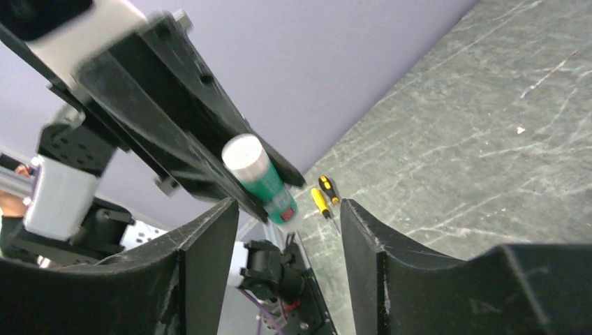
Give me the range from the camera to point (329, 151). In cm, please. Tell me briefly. Measured from the camera, point (329, 151) is 77.9 cm away.
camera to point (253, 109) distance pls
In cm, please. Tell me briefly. The camera sees point (253, 109) at a depth of 70.1 cm.
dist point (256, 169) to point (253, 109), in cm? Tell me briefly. The straight-line distance between point (256, 169) and point (253, 109) is 57.9 cm.
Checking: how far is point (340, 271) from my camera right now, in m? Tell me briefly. The distance between the lens and point (340, 271) is 0.566 m.
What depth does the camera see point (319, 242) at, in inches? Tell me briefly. The estimated depth of point (319, 242) from the camera is 25.2 in.
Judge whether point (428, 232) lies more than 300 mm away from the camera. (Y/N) Y
